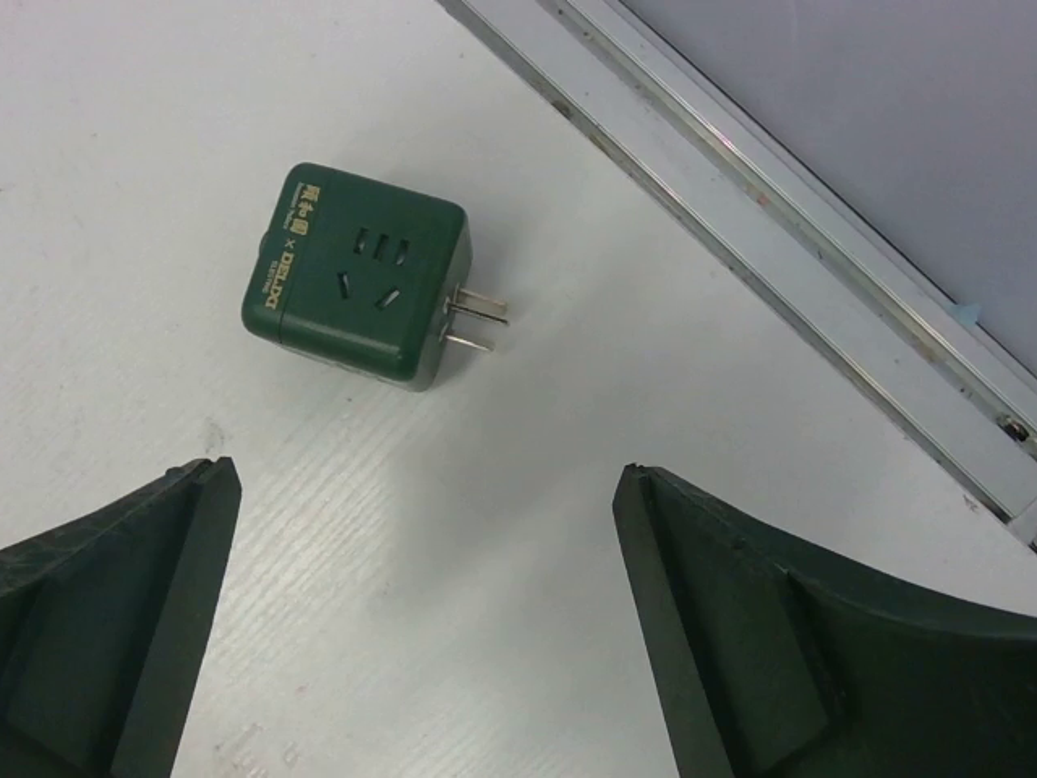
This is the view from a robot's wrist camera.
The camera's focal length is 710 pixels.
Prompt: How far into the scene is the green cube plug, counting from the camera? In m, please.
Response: 0.21 m or so.

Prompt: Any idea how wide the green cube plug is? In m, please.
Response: Roughly 0.06 m.

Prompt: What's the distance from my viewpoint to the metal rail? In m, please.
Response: Maybe 0.27 m.

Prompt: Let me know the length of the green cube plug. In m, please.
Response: That's around 0.08 m.

